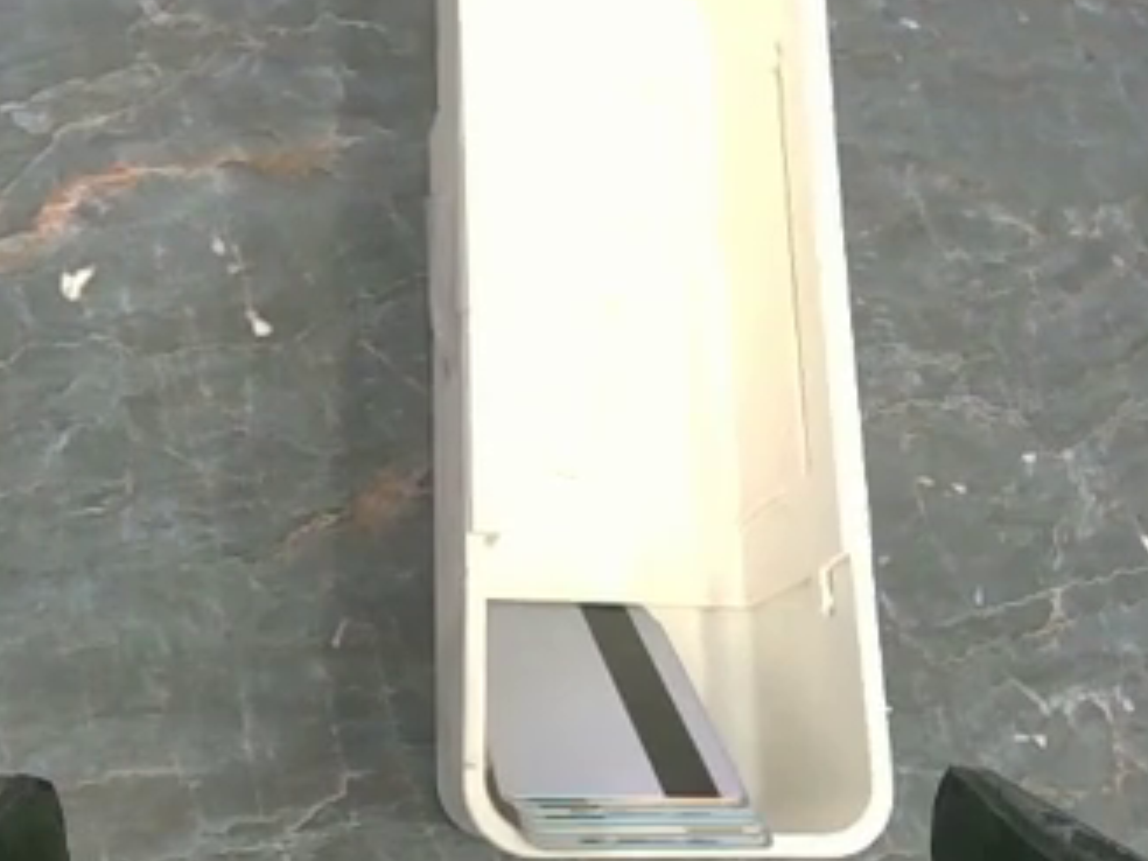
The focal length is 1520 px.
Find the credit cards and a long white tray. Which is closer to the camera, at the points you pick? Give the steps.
Credit cards: at (603, 726), depth ≈ 34.6 cm
Long white tray: at (635, 54), depth ≈ 44.1 cm
Compare the depths: 34.6 < 44.1
Closer: credit cards
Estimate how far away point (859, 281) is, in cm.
44.6
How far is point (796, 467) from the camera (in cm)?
38.0
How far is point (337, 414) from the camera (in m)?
0.40
